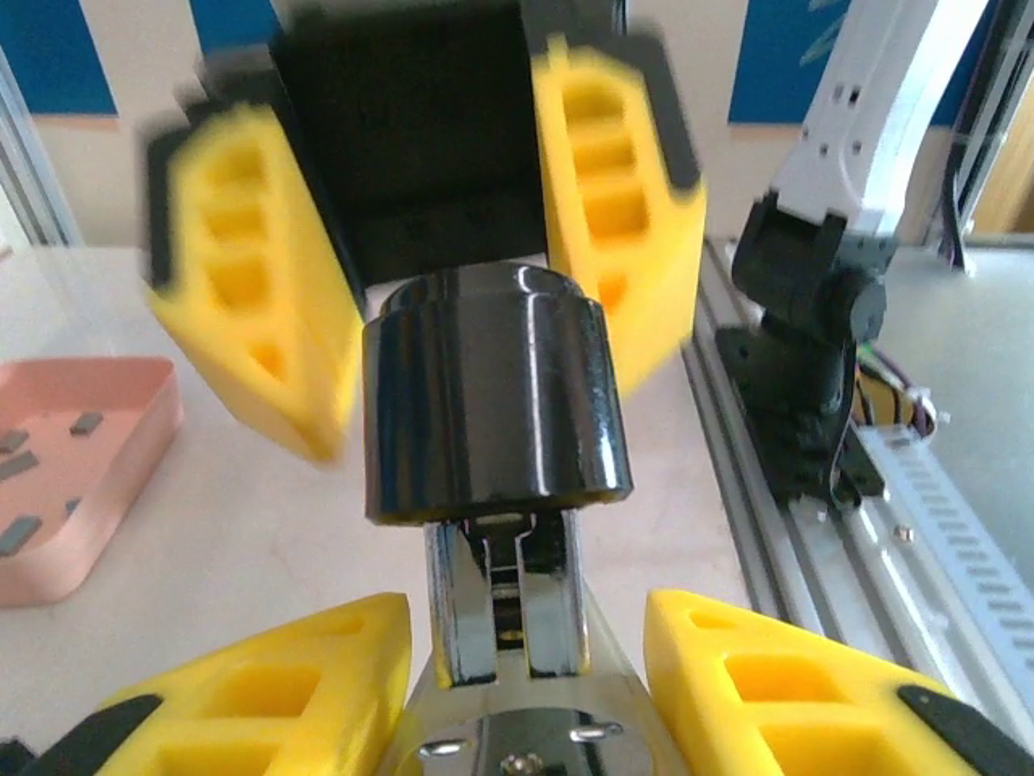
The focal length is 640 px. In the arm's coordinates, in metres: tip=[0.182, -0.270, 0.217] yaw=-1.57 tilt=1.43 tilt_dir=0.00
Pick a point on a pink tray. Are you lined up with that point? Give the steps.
Pink tray: at (121, 487)
Where the gripper would land if it went straight down: (528, 623)
Gap right in the picture: about -0.242 m
Gap up in the picture: about 0.216 m
Picture right, in the arm's axes = (cos(yaw), sin(yaw)) = (cos(-1.57), sin(-1.57)) = (0.001, -1.000)
Picture up, in the arm's axes = (-sin(yaw), cos(yaw)) = (1.000, 0.001)
Move = gap right * picture right + gap up * picture up = -0.242 * (0.001, -1.000) + 0.216 * (1.000, 0.001) = (0.216, 0.242) m
Target = tip + move = (0.182, -0.270) + (0.216, 0.242) = (0.398, -0.028) m
Length of the move = sqrt(0.216^2 + 0.242^2) = 0.324 m
Lined up (within 0.02 m)? 0.324 >= 0.02, so no
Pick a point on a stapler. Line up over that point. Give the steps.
Stapler: at (493, 406)
Where the gripper would land if it went straight down: (528, 623)
Gap right in the picture: about -0.002 m
Gap up in the picture: about -0.012 m, ignoring height (the point only appears above the landing spot because of the viewpoint)
Picture right, in the arm's axes = (cos(yaw), sin(yaw)) = (cos(-1.57), sin(-1.57)) = (0.001, -1.000)
Picture up, in the arm's axes = (-sin(yaw), cos(yaw)) = (1.000, 0.001)
Move = gap right * picture right + gap up * picture up = -0.002 * (0.001, -1.000) + (-0.012) * (1.000, 0.001) = (-0.012, 0.002) m
Target = tip + move = (0.182, -0.270) + (-0.012, 0.002) = (0.170, -0.268) m
Length of the move = sqrt((-0.012)^2 + 0.002^2) = 0.012 m
Already lined up (within 0.02 m)? 0.012 < 0.02, so yes
